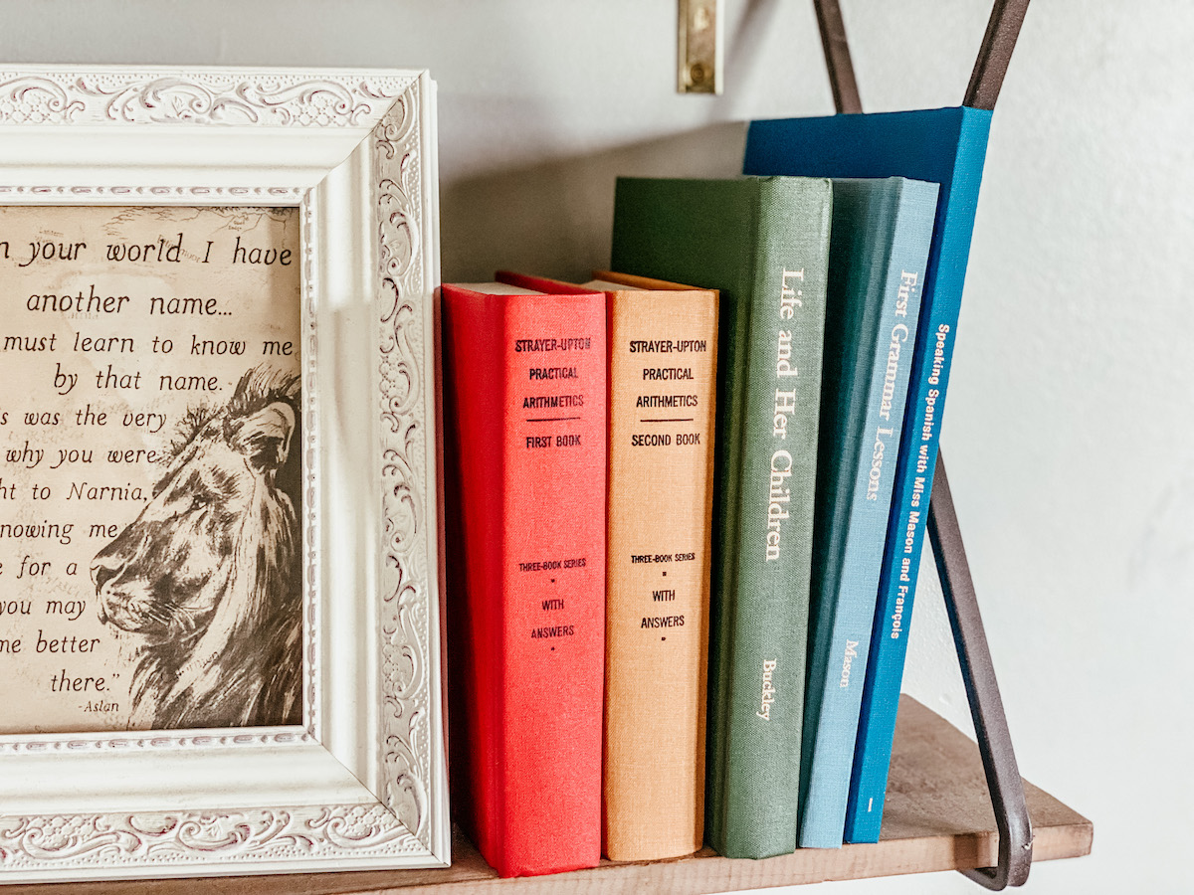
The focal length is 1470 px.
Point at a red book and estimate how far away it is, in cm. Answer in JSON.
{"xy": [526, 569], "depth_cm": 47.1}
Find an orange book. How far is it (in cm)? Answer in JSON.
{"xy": [657, 559], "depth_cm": 48.3}
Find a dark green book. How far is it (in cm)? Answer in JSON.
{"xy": [751, 467], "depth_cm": 48.0}
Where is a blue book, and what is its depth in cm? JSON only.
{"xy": [929, 370], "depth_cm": 48.9}
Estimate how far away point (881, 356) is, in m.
0.483
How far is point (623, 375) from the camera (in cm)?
47.3
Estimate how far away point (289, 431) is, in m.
0.493
